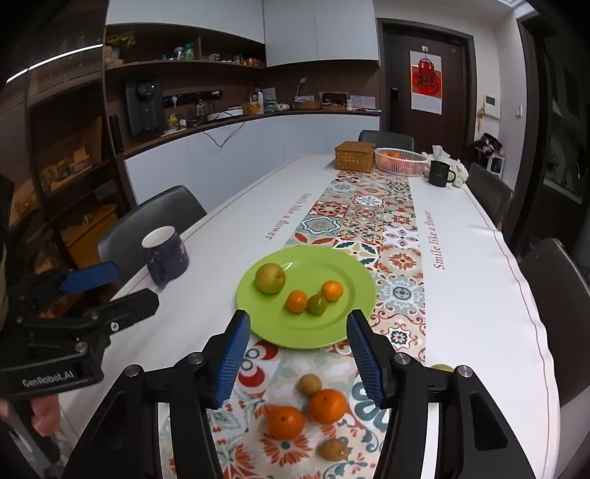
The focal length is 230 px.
How far away does the spot at [396, 191] sit from the point where this was shot?
71.2 centimeters
How far away does the white table located at [479, 295] sit from the point where this was shot?
32.3 centimeters
How far away does the fruit basket located at [400, 161] sit from the point where this was shot?
81.6 centimeters
How far away does the wicker box located at [355, 157] sit from the point where this was shot?
86.7 centimeters
How far away does the small green fruit located at [317, 304] sit from the point where this was shot?
31.7 centimeters
How far away does the green plate located at [332, 332] sit from the point where this was shot?
28.9 centimeters
Distance between the wicker box located at [355, 157] and the yellow-green pear located at [270, 278] please
73.8 centimeters
